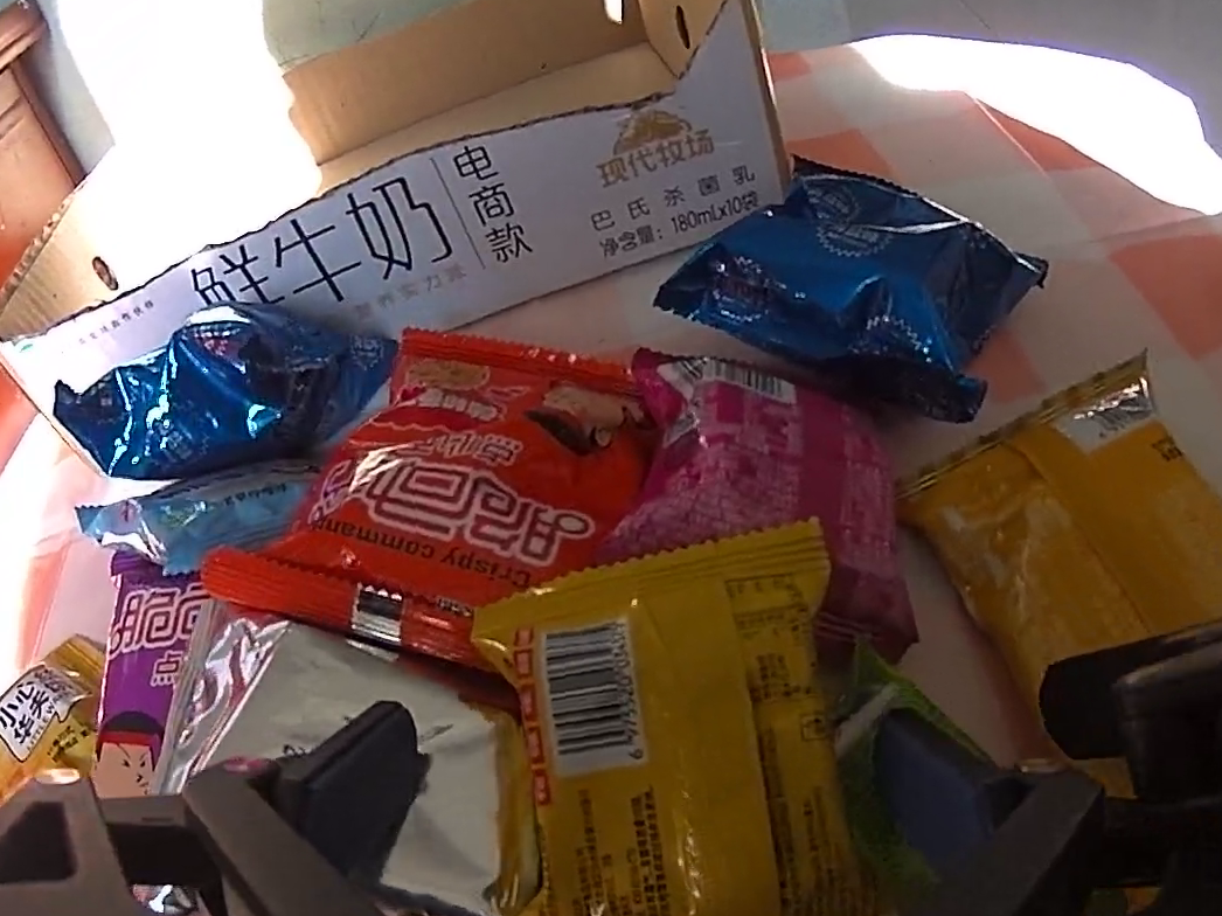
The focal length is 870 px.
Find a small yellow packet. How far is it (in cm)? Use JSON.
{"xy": [674, 719], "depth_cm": 14.0}
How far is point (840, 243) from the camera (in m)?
0.212
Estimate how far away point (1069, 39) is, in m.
1.052
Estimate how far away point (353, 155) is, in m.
0.399
